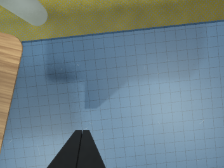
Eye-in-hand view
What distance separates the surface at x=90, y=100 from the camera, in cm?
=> 19.1 centimeters
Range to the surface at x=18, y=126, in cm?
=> 18.7 centimeters
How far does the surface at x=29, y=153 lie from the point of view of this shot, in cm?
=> 19.1 centimeters
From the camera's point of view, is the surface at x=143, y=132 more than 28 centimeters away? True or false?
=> false
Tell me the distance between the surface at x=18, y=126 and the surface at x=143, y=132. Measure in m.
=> 0.113 meters
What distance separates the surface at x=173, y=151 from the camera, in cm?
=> 20.2 centimeters
